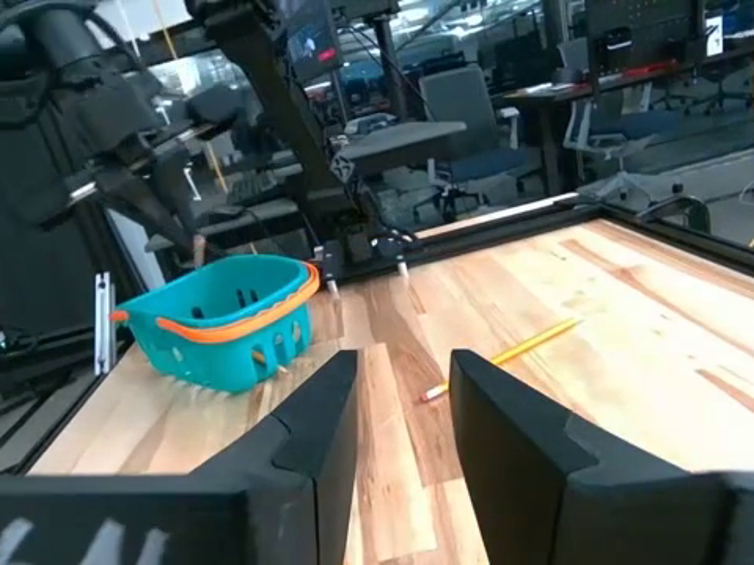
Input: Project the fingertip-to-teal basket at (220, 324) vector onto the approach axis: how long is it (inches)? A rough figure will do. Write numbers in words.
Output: thirteen inches
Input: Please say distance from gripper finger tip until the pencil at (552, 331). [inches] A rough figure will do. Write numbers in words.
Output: sixteen inches
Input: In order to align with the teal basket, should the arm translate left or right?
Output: left
